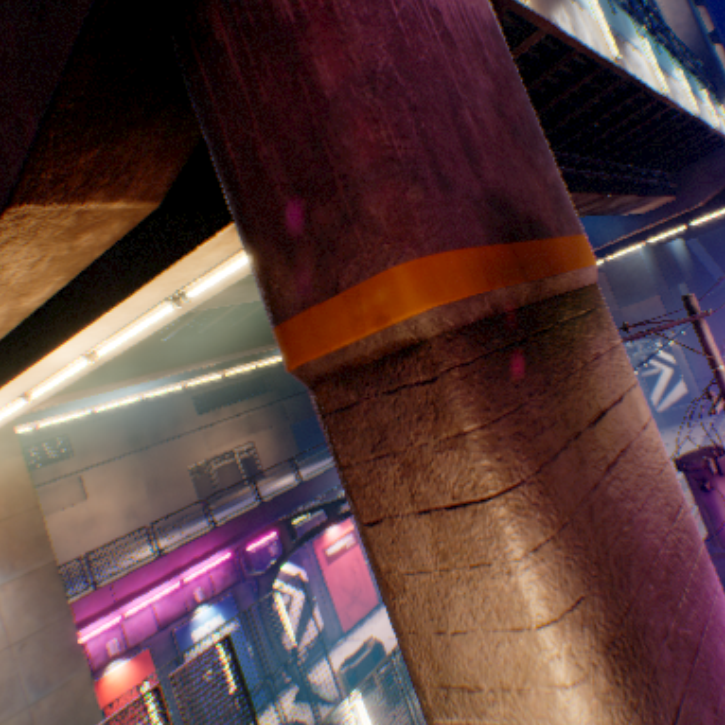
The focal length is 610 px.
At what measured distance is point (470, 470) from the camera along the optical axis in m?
3.75

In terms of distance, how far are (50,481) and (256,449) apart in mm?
16173

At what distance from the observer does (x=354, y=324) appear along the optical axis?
3.93 m

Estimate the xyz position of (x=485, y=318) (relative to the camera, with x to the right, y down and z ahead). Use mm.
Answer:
(829, -298, 3962)

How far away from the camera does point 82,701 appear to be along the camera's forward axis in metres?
17.7

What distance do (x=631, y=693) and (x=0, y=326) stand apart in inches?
344

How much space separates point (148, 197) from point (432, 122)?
343cm

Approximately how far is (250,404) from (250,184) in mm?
51542

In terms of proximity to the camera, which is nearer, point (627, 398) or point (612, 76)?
point (627, 398)

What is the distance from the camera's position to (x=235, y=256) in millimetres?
6940

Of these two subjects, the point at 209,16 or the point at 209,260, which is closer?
the point at 209,16

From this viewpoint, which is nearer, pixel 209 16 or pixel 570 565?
pixel 570 565

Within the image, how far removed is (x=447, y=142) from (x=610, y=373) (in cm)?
254

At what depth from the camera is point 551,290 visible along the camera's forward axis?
482 cm

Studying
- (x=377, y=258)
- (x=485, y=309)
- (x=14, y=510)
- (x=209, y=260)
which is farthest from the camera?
(x=14, y=510)

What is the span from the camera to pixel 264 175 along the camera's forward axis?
417cm

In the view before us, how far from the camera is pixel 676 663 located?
447cm

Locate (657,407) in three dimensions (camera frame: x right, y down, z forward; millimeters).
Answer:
(21113, 3180, 41792)

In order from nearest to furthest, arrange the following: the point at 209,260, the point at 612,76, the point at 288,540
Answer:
1. the point at 209,260
2. the point at 612,76
3. the point at 288,540

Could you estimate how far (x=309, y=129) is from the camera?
12.6 ft

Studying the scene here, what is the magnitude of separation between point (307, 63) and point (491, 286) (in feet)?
6.15

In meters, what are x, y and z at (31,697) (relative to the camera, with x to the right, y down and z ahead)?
(-8.12, 8.22, 16.97)

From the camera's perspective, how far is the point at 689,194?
2925cm
